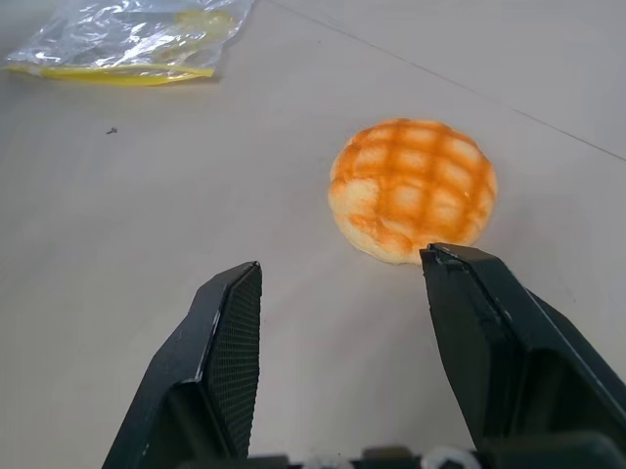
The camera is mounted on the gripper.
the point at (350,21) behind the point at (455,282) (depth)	294 mm
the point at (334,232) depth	233 mm
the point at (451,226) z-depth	205 mm
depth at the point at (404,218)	205 mm
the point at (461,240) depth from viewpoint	209 mm
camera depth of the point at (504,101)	277 mm
